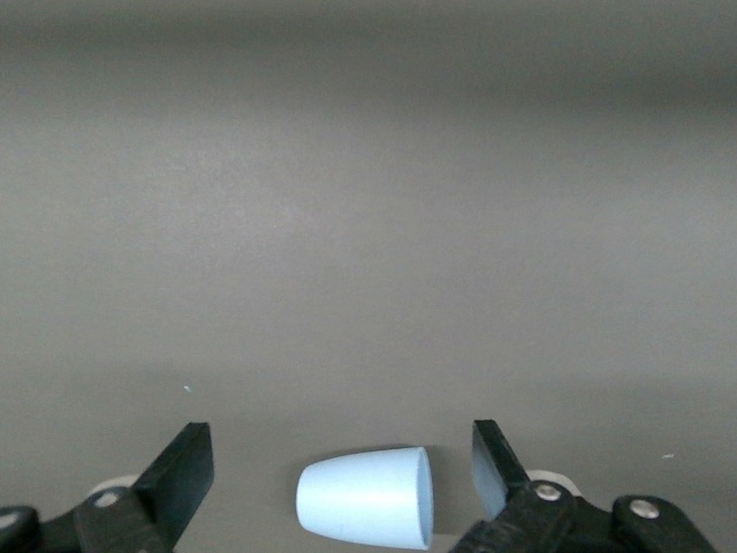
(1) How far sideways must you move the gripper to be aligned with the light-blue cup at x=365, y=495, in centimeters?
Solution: right by 0.5 cm
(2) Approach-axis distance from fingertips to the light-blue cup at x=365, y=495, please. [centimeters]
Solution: 17.9 cm
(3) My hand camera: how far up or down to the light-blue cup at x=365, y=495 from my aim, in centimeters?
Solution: down by 12.5 cm
